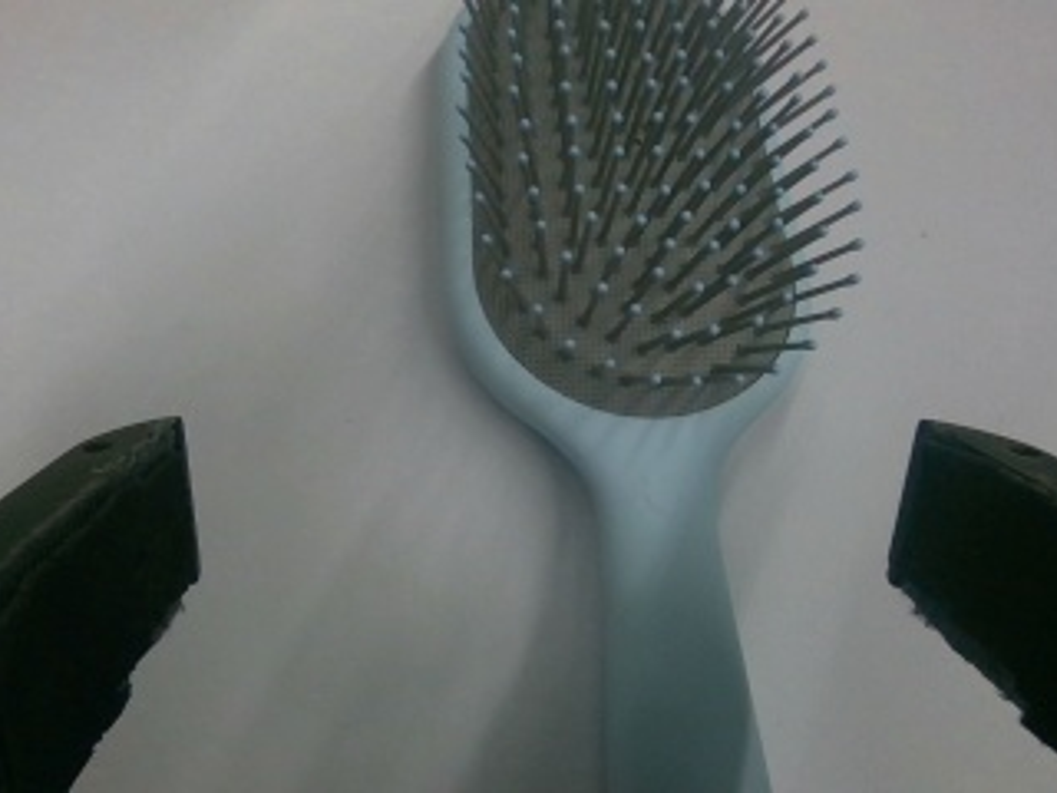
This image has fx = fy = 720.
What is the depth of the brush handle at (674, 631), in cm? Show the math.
True size ≈ 2.1 cm
Edge pixels: (607, 634), (736, 629)
Size in pixels = √((736 - 607)² + (634 - 629)²) = 129 px
Distance = focal length · true size / size in pixels = 720 · 2.1 / 129 = 11.7 cm
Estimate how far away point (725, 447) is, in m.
0.13
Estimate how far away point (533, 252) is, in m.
0.13
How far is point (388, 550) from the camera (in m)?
0.14
